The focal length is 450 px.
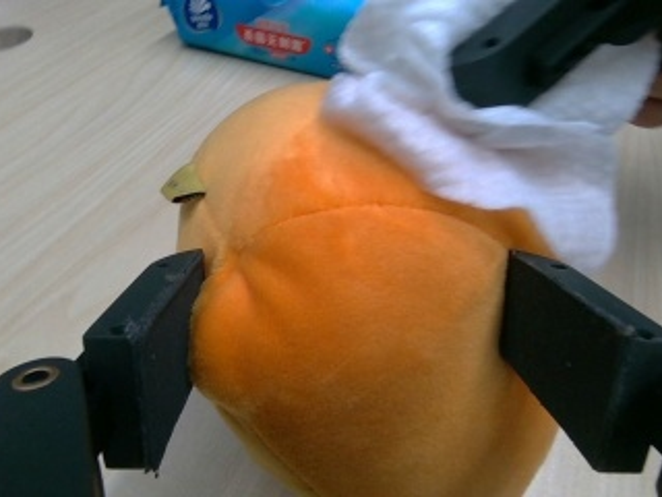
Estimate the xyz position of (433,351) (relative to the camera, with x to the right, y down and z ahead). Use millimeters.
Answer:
(18, 18, 81)

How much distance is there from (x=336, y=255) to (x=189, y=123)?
0.248m

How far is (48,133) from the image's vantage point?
28.4cm

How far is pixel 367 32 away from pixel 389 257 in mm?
55

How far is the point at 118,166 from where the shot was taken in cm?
26.3

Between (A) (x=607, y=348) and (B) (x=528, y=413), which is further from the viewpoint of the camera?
(B) (x=528, y=413)

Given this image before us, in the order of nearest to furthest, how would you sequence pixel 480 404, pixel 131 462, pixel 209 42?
pixel 131 462
pixel 480 404
pixel 209 42

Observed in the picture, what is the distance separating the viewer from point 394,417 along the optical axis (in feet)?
0.267

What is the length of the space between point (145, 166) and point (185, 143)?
0.029 meters

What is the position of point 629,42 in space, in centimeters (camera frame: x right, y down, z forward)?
(6.9, -4.8, 10.6)

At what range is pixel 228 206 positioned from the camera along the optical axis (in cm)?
9.2

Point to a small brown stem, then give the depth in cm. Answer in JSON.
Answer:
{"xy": [183, 187], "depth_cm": 10.3}

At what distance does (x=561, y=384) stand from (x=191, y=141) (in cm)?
25.6

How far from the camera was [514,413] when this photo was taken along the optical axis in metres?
0.093

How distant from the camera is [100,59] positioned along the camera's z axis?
0.351m

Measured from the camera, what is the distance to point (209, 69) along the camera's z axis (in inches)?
13.41

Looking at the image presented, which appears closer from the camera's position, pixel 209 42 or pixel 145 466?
pixel 145 466

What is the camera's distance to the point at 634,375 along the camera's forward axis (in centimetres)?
6.6
